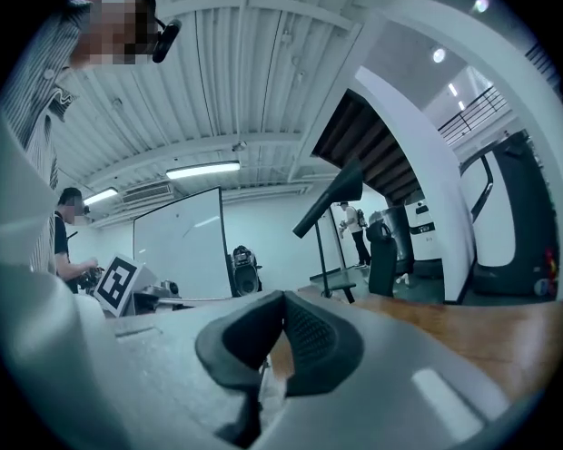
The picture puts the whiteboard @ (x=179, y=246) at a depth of 1.06 metres.
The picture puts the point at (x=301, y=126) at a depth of 2.01 metres.
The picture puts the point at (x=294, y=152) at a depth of 2.61 metres.
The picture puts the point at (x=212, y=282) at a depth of 0.98 metres.
